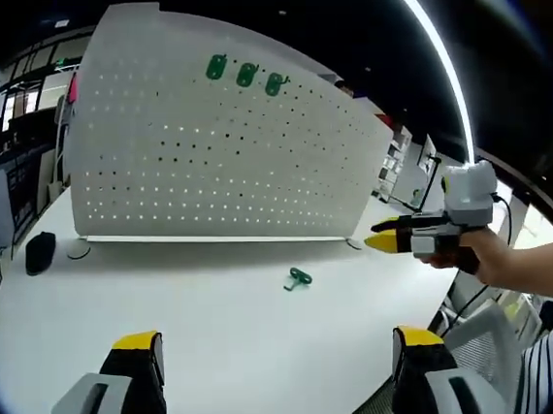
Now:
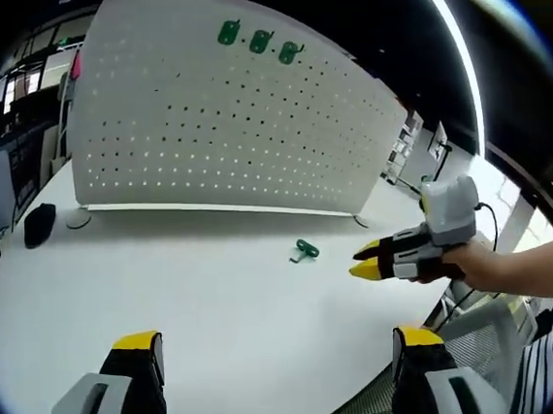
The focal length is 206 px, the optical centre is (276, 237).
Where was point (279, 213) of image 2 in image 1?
[273, 242]
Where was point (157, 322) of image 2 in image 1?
hidden
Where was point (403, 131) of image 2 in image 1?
[391, 148]
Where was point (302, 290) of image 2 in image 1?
[296, 316]
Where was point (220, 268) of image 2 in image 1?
[217, 298]
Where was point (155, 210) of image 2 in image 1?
[152, 243]
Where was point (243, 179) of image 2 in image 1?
[235, 211]
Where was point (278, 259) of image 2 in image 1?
[272, 288]
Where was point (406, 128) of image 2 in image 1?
[396, 144]
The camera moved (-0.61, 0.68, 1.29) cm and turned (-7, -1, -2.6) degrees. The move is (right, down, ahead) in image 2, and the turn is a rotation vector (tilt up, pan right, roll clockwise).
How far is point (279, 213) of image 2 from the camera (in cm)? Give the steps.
Match in image 1: (273, 242)
Lens distortion: small
Without the rotation = (273, 242) rotated by (7, 1, 2.6) degrees = (277, 217)
Shift in y = 217 - 213 = 4 px, too small to triangulate
Estimated depth ≈ 45.2 cm
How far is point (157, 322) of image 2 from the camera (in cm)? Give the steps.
Match in image 1: hidden, so can't triangulate
Estimated depth ≈ 17.7 cm
